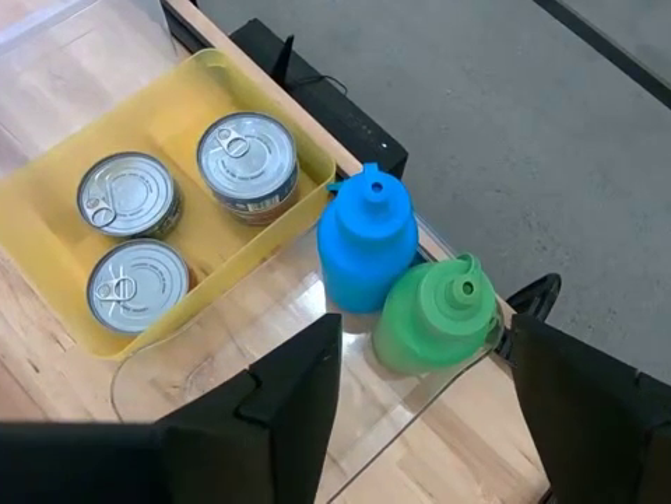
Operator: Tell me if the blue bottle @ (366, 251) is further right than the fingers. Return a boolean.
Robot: false
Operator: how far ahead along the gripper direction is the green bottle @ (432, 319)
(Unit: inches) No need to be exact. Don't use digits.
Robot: six inches
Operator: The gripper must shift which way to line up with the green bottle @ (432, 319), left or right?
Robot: right
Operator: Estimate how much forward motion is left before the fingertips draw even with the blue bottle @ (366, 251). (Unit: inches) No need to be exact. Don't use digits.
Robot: seven inches
